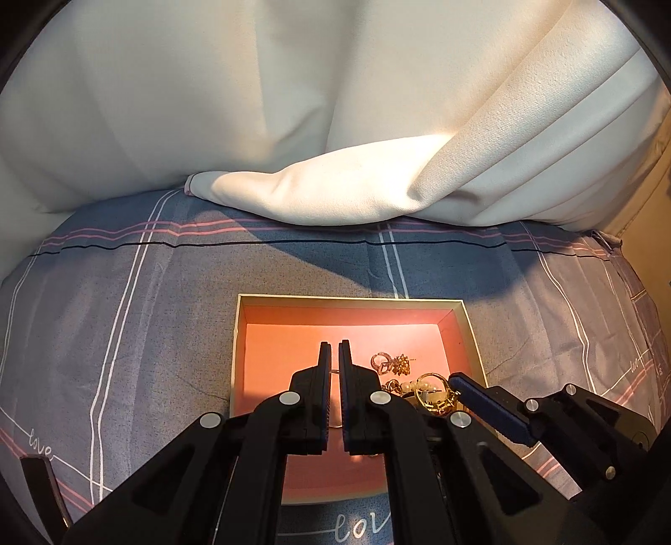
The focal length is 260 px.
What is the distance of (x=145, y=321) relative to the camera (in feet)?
0.686

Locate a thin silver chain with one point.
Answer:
(334,371)

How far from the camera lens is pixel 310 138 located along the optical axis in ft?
0.939

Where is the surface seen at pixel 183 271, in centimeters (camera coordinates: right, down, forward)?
(-16.9, -1.2, 24.9)

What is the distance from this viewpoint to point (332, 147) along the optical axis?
0.843ft

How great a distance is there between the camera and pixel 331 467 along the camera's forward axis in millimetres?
166

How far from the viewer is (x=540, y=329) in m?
0.256

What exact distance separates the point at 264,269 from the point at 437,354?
0.653 ft

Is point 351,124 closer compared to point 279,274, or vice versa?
point 351,124

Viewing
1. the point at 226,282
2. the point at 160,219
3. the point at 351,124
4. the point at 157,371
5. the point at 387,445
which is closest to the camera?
the point at 387,445

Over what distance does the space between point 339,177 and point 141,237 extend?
263mm

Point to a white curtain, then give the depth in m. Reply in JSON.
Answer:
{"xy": [336, 126], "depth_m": 0.232}

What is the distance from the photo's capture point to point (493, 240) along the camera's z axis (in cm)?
34.1

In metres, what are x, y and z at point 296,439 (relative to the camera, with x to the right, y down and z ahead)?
(-0.012, 0.047, 0.067)

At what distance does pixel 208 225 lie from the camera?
0.945 ft

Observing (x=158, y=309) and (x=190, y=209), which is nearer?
(x=158, y=309)

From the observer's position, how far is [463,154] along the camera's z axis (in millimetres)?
126

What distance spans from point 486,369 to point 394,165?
8.71 inches

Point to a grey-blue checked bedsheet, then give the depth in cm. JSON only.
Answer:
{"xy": [126, 315], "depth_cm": 20.7}

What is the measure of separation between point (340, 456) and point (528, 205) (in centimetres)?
33.1
